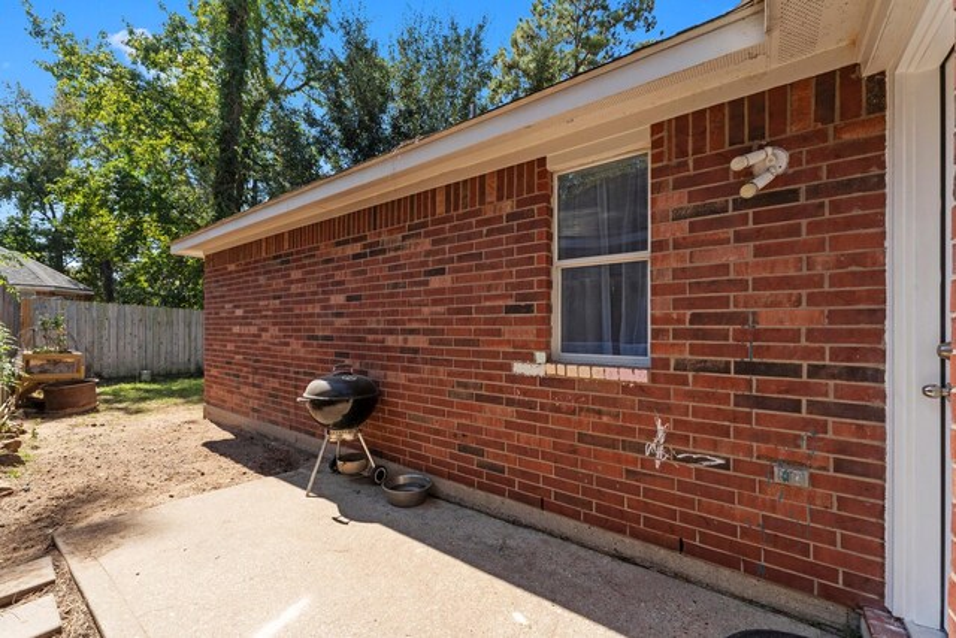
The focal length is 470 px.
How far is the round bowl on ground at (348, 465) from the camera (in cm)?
448.4
